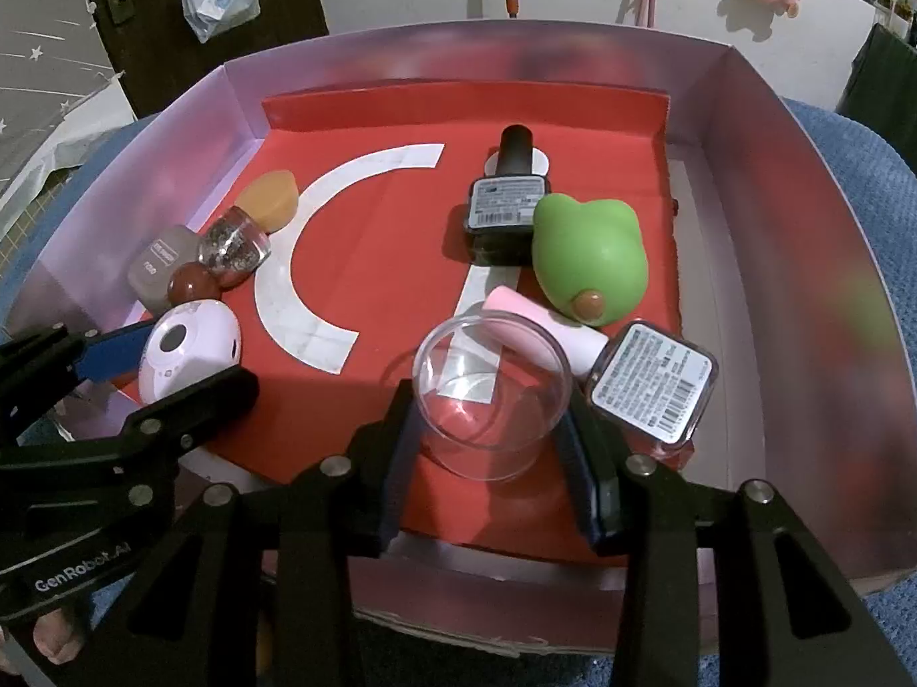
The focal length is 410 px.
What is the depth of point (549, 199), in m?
0.134
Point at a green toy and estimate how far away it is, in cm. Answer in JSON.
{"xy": [590, 260], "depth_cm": 11.8}
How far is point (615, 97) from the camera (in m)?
0.189
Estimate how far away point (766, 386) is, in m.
0.116
